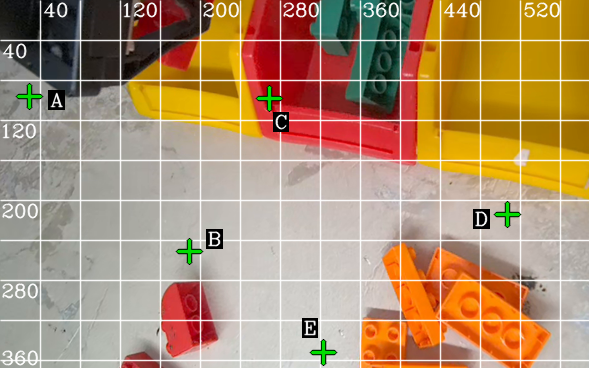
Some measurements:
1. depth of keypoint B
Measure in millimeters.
388 mm
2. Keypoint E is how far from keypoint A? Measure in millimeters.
394 mm
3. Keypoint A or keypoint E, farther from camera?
keypoint A
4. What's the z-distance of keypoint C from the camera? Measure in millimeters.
320 mm
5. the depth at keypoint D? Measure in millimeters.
281 mm
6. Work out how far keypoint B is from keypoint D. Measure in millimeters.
257 mm
